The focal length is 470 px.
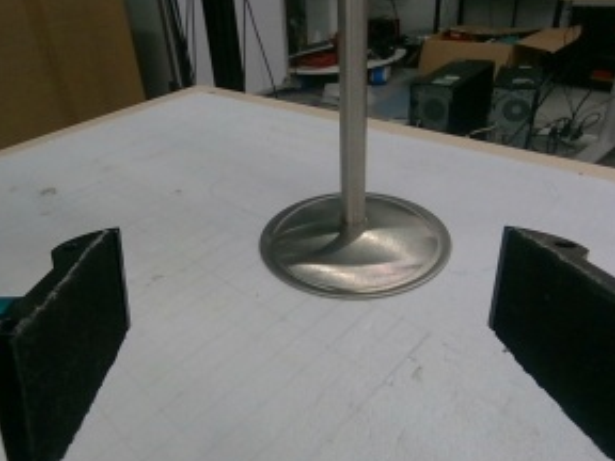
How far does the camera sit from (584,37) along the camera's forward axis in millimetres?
2534

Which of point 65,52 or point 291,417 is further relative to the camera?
point 65,52

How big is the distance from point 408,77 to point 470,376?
306.8 cm

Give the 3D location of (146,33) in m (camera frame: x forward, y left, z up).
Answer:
(2.217, 0.794, 0.974)

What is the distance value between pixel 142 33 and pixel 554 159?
224.1cm

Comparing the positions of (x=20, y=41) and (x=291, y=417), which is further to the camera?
(x=20, y=41)

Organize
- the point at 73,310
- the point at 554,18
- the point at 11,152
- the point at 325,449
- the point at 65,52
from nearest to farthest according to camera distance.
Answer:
the point at 73,310, the point at 325,449, the point at 11,152, the point at 65,52, the point at 554,18

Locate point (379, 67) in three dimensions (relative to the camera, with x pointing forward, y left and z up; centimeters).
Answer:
(298.3, -44.2, 102.8)

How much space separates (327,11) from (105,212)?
3139mm

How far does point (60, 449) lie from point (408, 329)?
0.798ft

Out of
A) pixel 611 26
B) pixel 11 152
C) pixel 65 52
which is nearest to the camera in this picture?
pixel 11 152

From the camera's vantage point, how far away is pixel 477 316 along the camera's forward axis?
295 mm

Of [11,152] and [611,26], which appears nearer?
[11,152]

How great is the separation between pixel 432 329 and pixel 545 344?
20.8 cm

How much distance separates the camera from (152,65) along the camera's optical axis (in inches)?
90.00

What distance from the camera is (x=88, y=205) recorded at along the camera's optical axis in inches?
17.88

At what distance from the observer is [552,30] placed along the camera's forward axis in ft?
8.552

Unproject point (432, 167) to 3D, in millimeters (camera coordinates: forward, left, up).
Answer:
(476, -122, 63)

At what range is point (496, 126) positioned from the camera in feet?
5.733

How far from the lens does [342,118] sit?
32.2 centimetres

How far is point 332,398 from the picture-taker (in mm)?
247

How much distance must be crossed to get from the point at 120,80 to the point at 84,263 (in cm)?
221.8

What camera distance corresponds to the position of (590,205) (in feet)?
1.309
